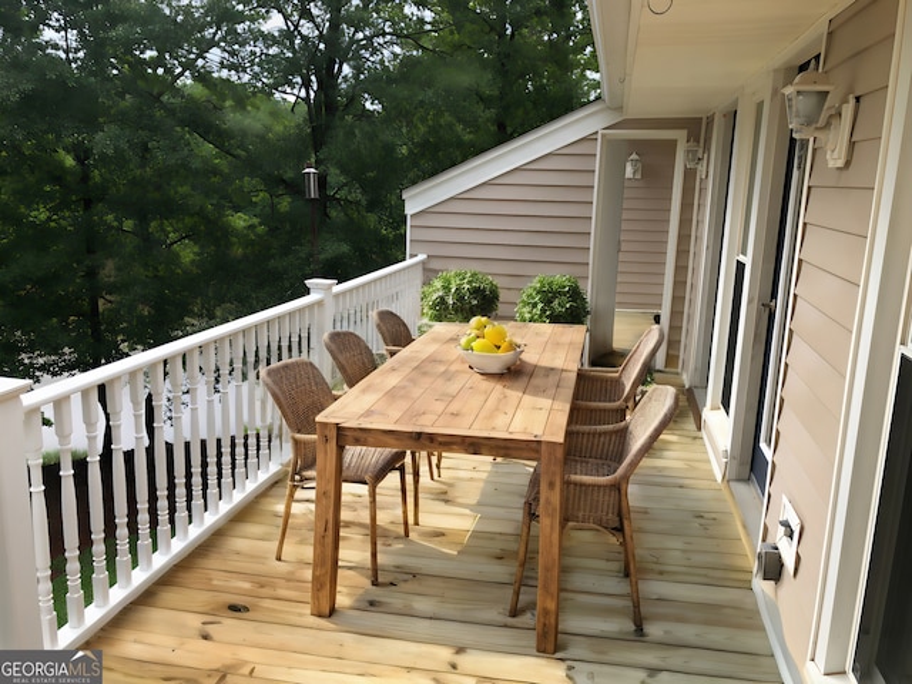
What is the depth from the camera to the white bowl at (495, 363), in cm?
339.3
